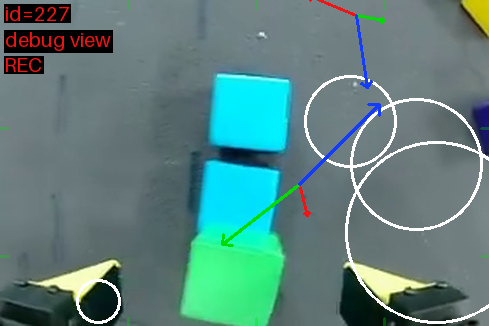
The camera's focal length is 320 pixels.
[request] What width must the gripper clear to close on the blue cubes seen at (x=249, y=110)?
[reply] 1.2 inches
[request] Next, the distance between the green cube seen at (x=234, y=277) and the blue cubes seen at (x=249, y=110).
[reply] 2.6 inches
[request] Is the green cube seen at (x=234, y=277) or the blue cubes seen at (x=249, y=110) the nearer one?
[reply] The green cube
